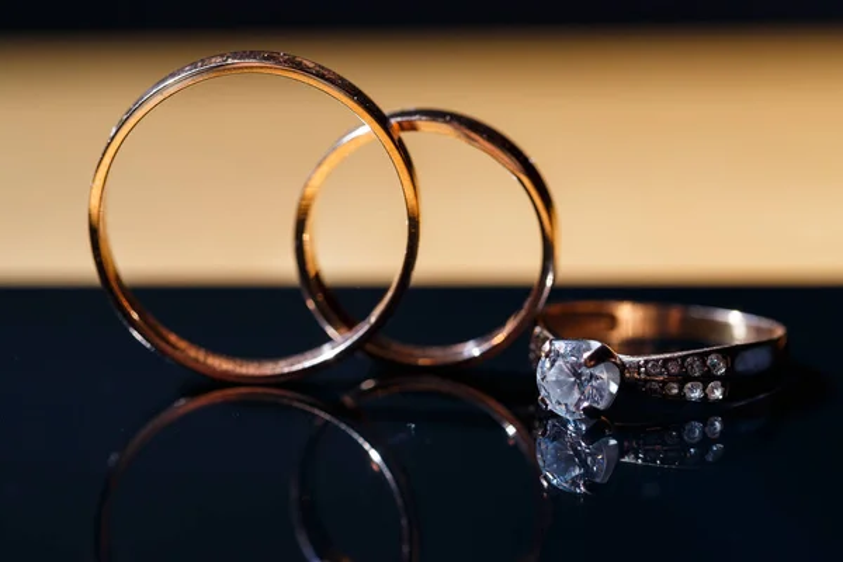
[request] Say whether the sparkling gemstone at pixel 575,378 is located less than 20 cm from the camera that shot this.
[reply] Yes.
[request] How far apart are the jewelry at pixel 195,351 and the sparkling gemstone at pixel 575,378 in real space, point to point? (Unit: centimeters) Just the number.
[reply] 2.8
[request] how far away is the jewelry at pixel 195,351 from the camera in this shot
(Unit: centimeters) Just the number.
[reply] 12.1
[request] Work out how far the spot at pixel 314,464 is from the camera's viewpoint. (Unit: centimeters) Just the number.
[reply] 10.8
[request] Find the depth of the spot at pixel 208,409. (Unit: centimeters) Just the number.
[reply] 11.6
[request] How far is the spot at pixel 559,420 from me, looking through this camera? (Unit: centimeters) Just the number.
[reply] 11.5
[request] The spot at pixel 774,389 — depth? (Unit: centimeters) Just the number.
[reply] 12.0
